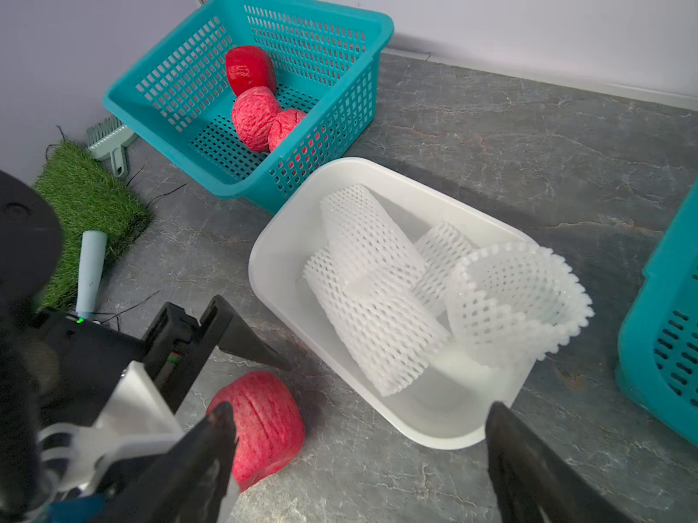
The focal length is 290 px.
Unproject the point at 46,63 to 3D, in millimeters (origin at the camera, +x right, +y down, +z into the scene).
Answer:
(-519, -316, 508)

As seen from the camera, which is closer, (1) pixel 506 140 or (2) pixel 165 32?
(1) pixel 506 140

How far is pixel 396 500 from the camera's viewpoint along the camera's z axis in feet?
0.769

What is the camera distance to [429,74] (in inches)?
16.15

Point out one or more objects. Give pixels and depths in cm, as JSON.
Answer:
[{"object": "bare streaked apple", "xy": [259, 421], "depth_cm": 22.8}, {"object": "white tub", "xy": [447, 436], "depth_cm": 19.1}]

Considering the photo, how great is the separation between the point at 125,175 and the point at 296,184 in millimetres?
365

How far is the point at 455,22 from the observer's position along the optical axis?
0.385 metres

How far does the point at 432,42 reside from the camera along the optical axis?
42.7 centimetres

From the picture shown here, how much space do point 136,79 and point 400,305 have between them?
1.562ft

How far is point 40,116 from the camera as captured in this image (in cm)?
53.3

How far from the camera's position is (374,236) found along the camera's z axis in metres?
0.241

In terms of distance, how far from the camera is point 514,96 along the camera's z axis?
1.175 ft

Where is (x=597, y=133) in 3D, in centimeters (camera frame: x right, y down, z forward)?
(27.1, -13.0, 30.9)

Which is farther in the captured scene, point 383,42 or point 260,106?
point 260,106

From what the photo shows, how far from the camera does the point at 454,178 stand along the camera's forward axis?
33.5 centimetres

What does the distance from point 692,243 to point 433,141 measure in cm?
25.8

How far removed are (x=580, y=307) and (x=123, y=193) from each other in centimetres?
55.7

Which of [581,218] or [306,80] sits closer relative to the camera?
[581,218]
